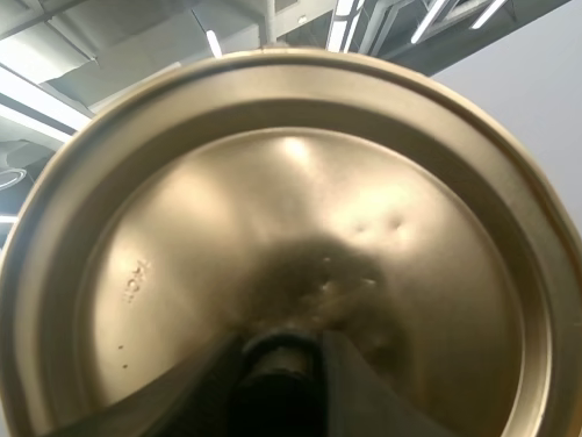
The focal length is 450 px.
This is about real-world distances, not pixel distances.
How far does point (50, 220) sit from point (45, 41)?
150.70 inches

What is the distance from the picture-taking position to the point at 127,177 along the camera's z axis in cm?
15.2

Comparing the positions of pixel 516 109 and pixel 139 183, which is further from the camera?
pixel 516 109

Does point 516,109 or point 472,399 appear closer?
point 472,399

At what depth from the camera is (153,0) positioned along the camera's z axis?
3.31 meters

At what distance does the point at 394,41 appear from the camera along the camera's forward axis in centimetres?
488.5

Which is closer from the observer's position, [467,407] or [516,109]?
[467,407]

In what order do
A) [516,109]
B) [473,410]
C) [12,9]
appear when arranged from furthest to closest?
1. [12,9]
2. [516,109]
3. [473,410]

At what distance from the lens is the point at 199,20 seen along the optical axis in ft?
11.92

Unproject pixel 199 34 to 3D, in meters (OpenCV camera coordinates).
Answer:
(-0.735, -1.490, 3.788)

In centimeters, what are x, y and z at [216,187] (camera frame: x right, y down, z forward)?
(-2.4, -1.0, 15.2)

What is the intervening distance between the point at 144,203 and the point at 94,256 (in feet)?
0.08

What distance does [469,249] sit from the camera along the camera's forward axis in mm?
143

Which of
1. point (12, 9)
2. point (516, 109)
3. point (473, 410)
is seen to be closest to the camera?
point (473, 410)

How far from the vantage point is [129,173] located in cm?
15.2

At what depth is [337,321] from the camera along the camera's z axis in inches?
5.77

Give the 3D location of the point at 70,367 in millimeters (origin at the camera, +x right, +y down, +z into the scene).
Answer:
(-73, 50, 153)

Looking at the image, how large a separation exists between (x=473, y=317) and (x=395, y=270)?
3.0 cm

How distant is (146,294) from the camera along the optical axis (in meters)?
0.15

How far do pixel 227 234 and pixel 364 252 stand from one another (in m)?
0.04

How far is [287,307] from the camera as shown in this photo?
148 mm

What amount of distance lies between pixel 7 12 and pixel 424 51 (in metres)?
3.69

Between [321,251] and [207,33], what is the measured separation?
402.8 centimetres
